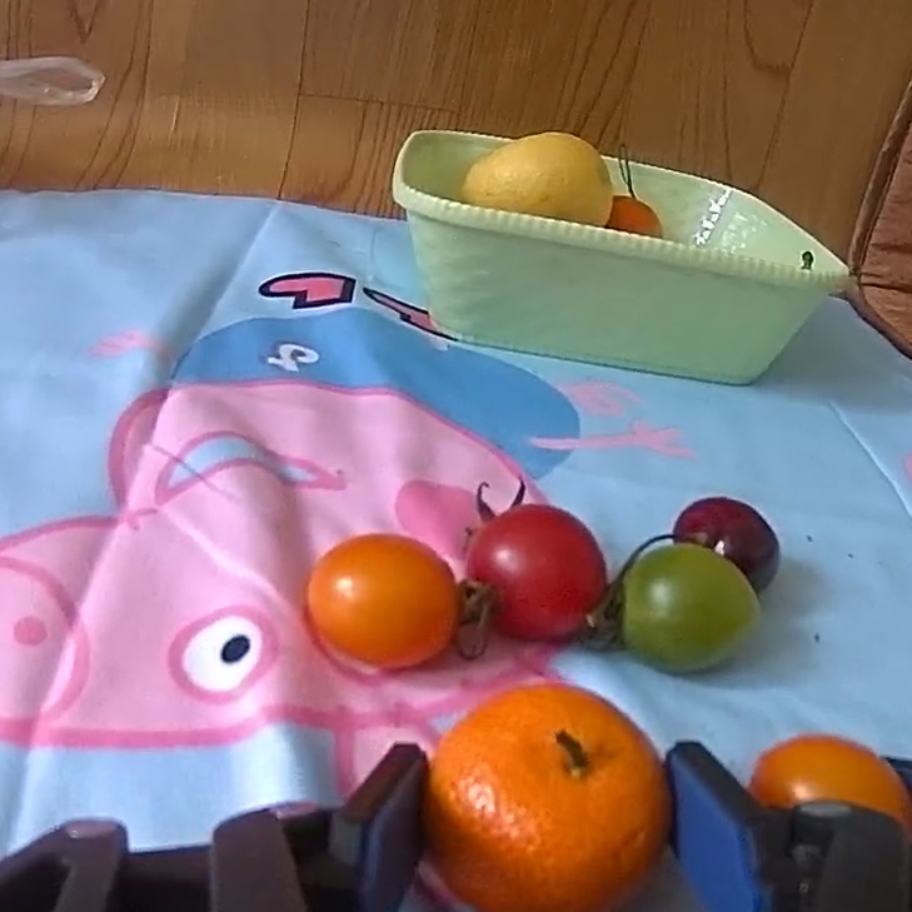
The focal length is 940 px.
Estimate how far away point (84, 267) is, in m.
0.33
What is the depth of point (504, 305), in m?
0.32
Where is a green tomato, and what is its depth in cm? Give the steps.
Location: (688, 607)
Opposite edges: (618, 608), (760, 608)
Span in pixels = 760 - 618 = 142 px
Real span ≈ 3.2 cm
Depth = focal length * real span / span in pixels = 940 * 3.2 / 142 = 21.2 cm
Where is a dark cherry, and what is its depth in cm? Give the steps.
Location: (728, 538)
Opposite edges: (687, 507), (777, 562)
Span in pixels = sqrt((777 - 687)^2 + (562 - 507)^2) = 105 px
Real span ≈ 2.7 cm
Depth = focal length * real span / span in pixels = 940 * 2.7 / 105 = 24.2 cm
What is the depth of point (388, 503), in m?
0.24
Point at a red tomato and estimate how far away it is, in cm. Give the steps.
Location: (538, 569)
Opposite edges: (505, 511), (575, 636)
Span in pixels = sqrt((575 - 505)^2 + (636 - 511)^2) = 143 px
Real span ≈ 3.1 cm
Depth = focal length * real span / span in pixels = 940 * 3.1 / 143 = 20.4 cm
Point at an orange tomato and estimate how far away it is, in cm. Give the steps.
Location: (382, 601)
Opposite edges: (305, 602), (462, 602)
Span in pixels = 462 - 305 = 157 px
Real span ≈ 3.2 cm
Depth = focal length * real span / span in pixels = 940 * 3.2 / 157 = 19.2 cm
